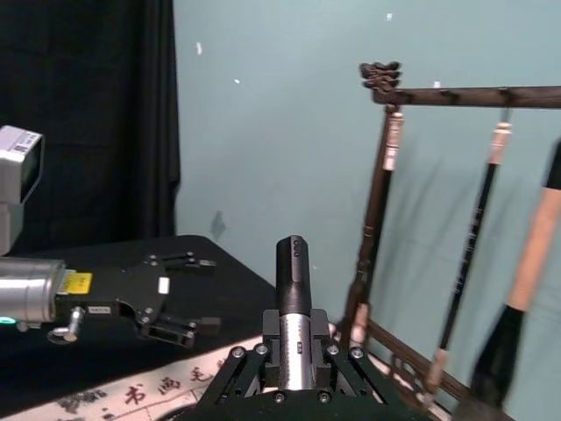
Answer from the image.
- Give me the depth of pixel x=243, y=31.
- 688 mm.
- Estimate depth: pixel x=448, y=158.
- 388 mm.
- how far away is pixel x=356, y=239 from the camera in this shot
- Close to 509 mm.
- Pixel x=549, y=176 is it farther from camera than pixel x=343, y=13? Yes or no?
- no
